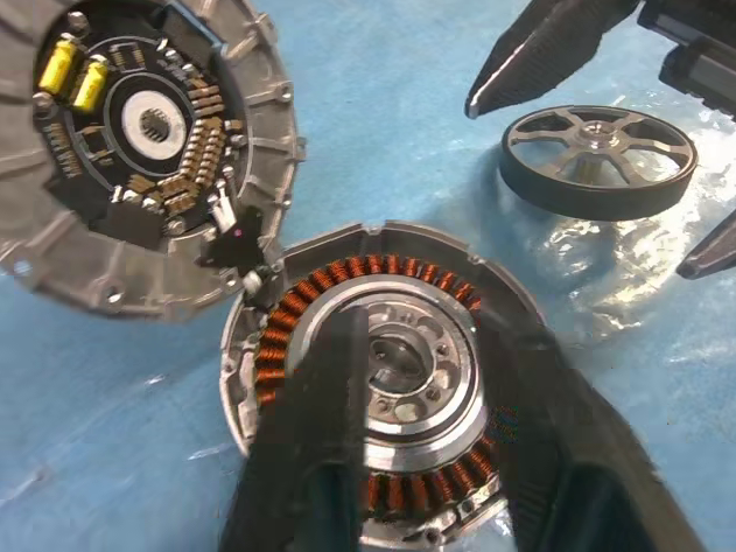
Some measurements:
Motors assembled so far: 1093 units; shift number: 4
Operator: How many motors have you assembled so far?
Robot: I have assembled 1093 units so far.
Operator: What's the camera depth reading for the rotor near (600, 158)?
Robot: 0.201m, roughly.
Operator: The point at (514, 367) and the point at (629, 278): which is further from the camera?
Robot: The point at (629, 278) is more distant.
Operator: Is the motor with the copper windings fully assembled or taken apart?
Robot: Taken apart
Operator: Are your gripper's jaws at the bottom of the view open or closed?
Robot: Open
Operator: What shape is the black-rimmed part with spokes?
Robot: It is round, like a wheel.
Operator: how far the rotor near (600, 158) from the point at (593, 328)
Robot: roughly 0.077m
